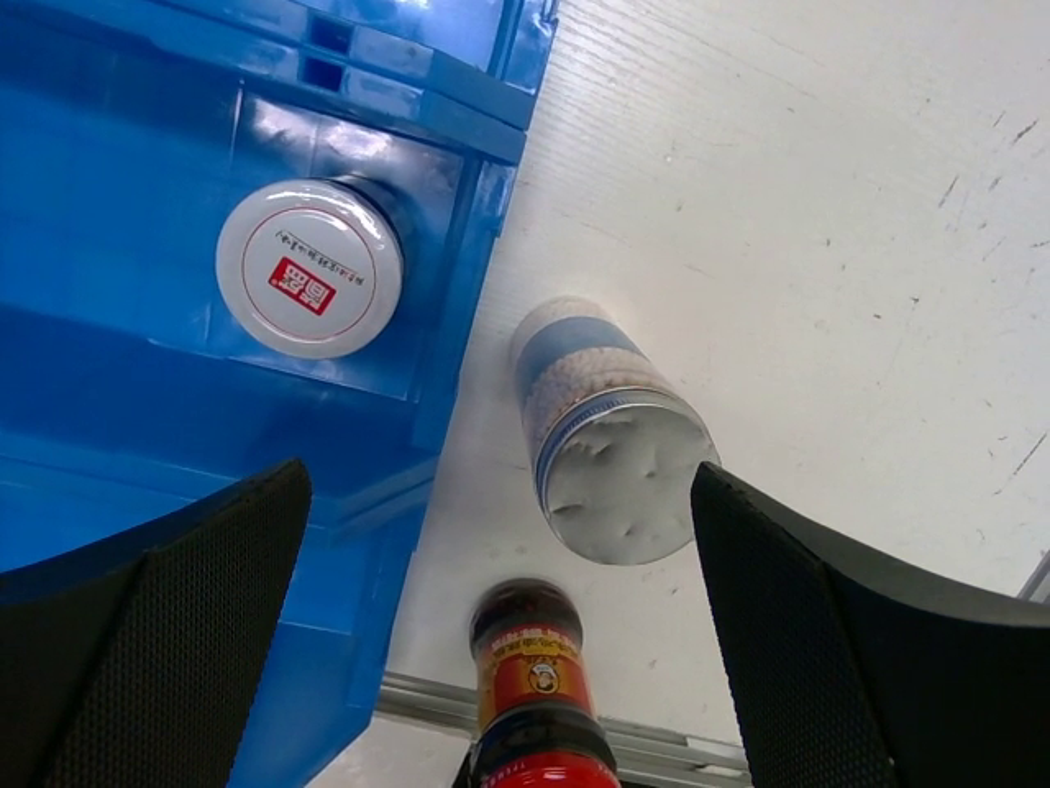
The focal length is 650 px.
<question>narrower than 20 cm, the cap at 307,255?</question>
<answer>yes</answer>
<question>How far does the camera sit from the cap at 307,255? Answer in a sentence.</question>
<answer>It's roughly 21.3 cm from the lens.</answer>
